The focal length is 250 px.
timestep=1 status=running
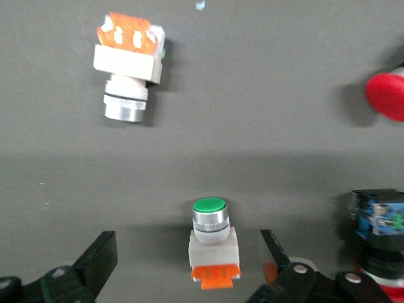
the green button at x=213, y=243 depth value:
7.0 inches
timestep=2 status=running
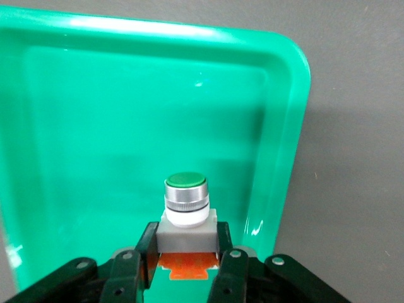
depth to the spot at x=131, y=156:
9.5 inches
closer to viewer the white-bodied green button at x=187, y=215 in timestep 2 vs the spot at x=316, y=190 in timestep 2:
The white-bodied green button at x=187, y=215 in timestep 2
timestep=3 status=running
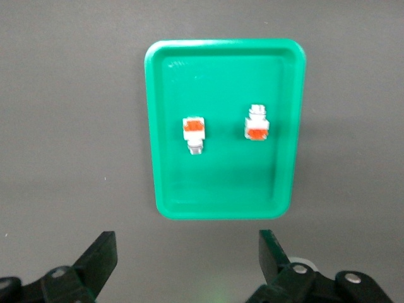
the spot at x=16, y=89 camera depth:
17.2 inches
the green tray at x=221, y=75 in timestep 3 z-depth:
16.9 inches
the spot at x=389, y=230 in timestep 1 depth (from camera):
6.7 inches
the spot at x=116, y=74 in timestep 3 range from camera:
16.9 inches
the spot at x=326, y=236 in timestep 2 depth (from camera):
10.5 inches
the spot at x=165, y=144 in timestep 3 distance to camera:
18.3 inches
